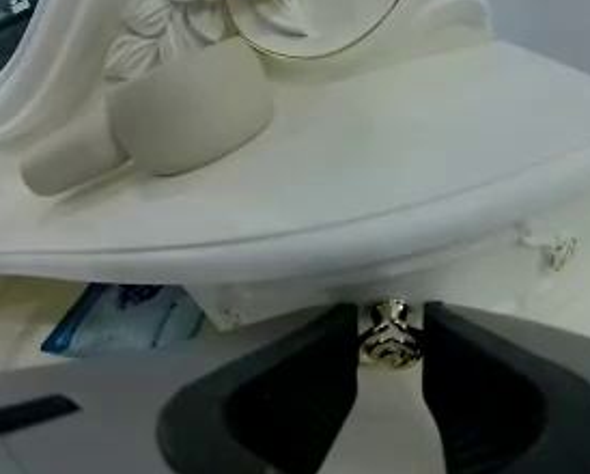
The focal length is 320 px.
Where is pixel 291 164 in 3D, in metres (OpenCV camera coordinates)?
(-0.002, -0.024, 0.110)

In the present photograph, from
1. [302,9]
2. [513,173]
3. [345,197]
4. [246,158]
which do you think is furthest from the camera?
[302,9]

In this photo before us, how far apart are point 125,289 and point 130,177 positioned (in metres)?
0.13

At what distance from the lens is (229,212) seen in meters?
0.10

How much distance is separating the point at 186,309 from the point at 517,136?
20.6cm

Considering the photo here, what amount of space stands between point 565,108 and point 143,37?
0.23m

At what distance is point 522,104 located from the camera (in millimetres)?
83

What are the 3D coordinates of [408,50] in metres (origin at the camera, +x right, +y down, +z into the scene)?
(0.059, -0.101, 0.151)

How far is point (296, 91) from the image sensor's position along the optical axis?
0.576 feet

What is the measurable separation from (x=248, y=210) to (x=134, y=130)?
7.4 cm

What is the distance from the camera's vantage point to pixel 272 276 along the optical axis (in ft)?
0.28

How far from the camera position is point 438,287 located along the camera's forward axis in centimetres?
11.1

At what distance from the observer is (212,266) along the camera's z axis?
9.2cm

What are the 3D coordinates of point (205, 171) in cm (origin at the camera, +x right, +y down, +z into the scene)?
(-3.7, -2.5, 13.3)

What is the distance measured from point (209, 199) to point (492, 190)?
0.09 m

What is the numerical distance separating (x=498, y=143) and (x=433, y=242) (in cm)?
3.5

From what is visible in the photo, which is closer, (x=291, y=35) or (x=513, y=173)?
(x=513, y=173)

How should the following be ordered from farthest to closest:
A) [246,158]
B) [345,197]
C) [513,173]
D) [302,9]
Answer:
[302,9] > [246,158] > [345,197] > [513,173]

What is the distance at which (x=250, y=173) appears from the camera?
116mm

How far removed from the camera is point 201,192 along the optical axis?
119 millimetres

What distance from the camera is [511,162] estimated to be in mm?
67

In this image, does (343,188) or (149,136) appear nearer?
(343,188)

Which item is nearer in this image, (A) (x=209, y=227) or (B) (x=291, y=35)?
(A) (x=209, y=227)
